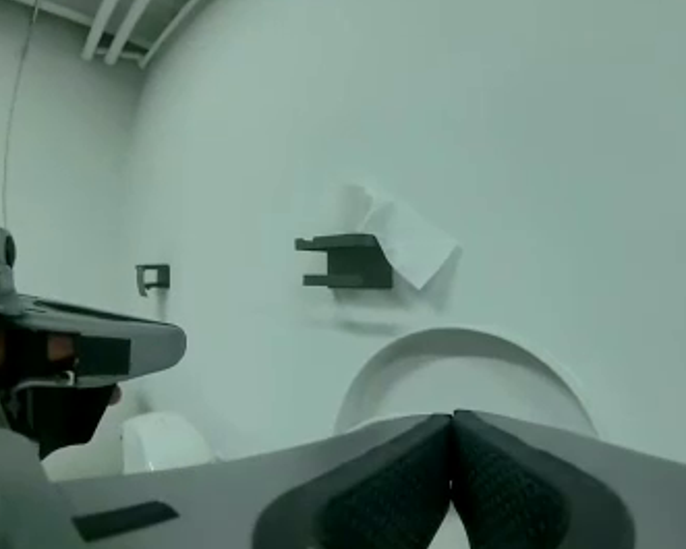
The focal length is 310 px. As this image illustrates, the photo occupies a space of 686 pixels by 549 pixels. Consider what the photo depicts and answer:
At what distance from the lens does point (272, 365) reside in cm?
84.5

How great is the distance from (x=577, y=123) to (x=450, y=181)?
230 millimetres

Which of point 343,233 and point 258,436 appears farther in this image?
point 258,436

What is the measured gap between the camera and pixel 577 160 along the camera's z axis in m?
0.356

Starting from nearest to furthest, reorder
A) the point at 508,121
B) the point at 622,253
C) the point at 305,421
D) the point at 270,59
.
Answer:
1. the point at 622,253
2. the point at 508,121
3. the point at 305,421
4. the point at 270,59

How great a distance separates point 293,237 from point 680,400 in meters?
0.817

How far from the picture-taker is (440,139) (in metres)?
0.512

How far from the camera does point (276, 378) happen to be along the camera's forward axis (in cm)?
83.6

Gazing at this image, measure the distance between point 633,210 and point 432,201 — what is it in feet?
1.077

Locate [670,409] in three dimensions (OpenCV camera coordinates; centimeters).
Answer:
(43.6, 20.7, 26.6)

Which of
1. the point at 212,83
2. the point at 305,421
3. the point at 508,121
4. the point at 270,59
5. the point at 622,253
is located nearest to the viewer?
the point at 622,253

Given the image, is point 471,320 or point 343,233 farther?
point 343,233

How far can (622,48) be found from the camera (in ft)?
0.946

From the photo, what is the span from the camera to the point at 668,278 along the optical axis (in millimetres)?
273

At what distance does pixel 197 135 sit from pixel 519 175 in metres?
1.208

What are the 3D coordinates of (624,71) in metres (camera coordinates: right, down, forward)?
(0.398, -0.318, 0.292)

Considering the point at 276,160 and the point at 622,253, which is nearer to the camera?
the point at 622,253

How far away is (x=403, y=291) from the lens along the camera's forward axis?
1.869ft

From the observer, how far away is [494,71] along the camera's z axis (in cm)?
43.9

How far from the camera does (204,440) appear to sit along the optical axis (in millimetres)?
808

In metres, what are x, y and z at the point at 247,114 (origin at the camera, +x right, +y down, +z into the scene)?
(-0.315, -0.478, 0.948)

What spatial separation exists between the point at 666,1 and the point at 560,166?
37.0cm

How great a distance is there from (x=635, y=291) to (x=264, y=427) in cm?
95.1
